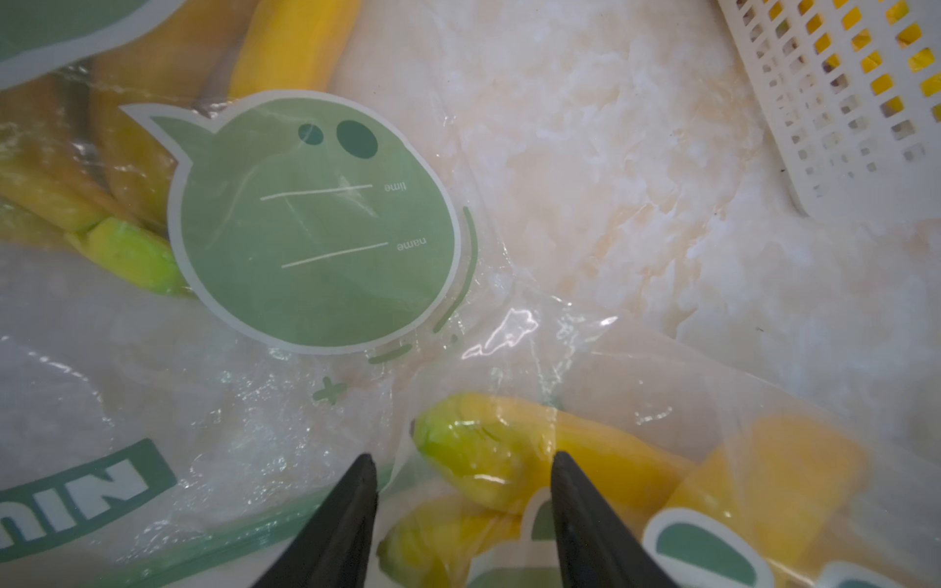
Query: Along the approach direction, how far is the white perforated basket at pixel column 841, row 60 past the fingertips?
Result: ~12.1 centimetres
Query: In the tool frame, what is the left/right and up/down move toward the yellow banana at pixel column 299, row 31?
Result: 7.2 centimetres to the left, then 11.6 centimetres up
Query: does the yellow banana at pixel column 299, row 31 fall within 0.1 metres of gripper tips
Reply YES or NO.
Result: NO
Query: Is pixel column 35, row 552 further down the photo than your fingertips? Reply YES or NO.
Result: YES
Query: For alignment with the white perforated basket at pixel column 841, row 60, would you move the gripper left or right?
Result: right
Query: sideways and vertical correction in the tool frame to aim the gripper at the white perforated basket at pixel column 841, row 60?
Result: 17.7 centimetres to the right, then 10.7 centimetres up
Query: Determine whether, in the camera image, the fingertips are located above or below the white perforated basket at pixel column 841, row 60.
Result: below
